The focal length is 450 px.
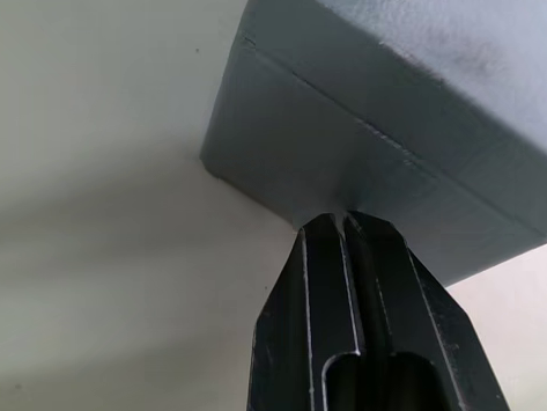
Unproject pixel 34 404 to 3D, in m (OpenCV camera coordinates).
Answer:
(-0.044, 0.036, 0.083)

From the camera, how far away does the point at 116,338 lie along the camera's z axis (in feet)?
0.298

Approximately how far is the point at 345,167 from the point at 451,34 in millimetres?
29

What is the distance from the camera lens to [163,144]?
0.114 metres

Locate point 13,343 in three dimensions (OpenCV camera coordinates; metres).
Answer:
(-0.049, 0.026, 0.086)

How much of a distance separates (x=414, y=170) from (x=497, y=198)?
1.5 centimetres

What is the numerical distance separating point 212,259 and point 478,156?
6.0 cm

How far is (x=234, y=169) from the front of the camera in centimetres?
10.5

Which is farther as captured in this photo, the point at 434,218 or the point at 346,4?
the point at 434,218

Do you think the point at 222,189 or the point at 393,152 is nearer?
the point at 393,152

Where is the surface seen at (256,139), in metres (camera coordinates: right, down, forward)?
(-0.003, -0.013, 0.092)

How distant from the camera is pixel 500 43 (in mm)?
77

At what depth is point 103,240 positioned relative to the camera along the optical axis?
99 millimetres

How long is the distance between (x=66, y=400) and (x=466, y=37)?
9.6cm

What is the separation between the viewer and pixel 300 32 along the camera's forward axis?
69mm

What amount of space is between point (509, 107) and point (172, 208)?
0.073 m

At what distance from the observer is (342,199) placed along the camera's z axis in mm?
94

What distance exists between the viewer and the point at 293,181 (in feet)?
0.320

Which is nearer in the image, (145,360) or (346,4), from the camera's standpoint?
(346,4)

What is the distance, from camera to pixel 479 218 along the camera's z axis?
8.2 centimetres

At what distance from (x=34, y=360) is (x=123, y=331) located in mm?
16
